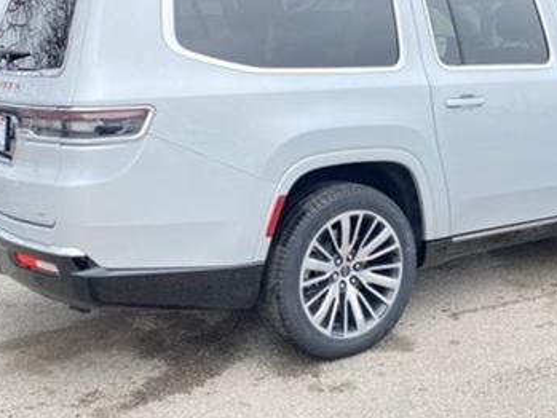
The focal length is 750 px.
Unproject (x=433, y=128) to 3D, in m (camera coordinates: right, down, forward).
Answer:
(0.77, -0.40, 3.66)

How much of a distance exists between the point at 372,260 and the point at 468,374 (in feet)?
2.24

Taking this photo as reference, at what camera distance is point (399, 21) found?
3647 millimetres

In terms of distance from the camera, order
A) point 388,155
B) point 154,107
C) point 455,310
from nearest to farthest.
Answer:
point 154,107
point 388,155
point 455,310

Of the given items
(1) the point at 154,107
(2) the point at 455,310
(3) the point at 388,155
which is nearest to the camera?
(1) the point at 154,107

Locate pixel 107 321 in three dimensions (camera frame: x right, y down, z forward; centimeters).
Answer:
(-93, 61, 424)

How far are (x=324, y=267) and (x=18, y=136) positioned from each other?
1468mm

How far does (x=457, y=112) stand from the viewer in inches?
147

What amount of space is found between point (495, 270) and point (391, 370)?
67.6 inches

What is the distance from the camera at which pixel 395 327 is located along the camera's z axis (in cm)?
400

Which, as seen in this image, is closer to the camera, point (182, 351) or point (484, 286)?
point (182, 351)

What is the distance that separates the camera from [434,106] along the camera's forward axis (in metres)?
3.66

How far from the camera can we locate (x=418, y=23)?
369cm

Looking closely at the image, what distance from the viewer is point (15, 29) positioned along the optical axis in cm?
362

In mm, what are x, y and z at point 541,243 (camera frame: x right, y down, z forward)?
(1979, 261, 5514)

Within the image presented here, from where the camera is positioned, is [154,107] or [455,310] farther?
[455,310]

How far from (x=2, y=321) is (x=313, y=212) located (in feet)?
6.55

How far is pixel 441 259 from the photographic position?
3.93 metres

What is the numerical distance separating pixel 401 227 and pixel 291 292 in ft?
2.22

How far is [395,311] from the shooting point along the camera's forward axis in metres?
3.74

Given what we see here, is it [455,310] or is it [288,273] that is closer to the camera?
[288,273]

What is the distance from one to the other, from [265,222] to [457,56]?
55.9 inches

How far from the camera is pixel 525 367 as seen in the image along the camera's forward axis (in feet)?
11.4
